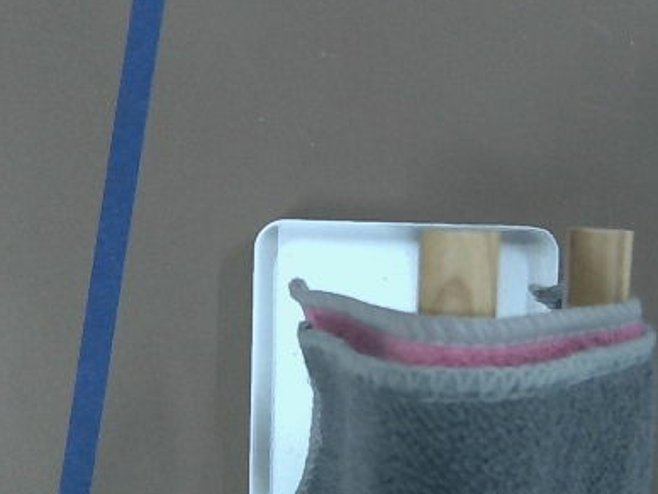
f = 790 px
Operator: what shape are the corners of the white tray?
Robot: rounded
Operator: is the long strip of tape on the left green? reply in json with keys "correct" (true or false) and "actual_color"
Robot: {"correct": false, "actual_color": "blue"}
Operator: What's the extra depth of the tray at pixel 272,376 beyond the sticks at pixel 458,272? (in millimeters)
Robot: Approx. 132mm
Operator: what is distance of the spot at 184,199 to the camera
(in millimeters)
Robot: Approx. 268mm
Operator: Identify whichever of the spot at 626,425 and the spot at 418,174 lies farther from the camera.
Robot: The spot at 418,174
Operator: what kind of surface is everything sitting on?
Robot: a plain brownish-grey flat surface
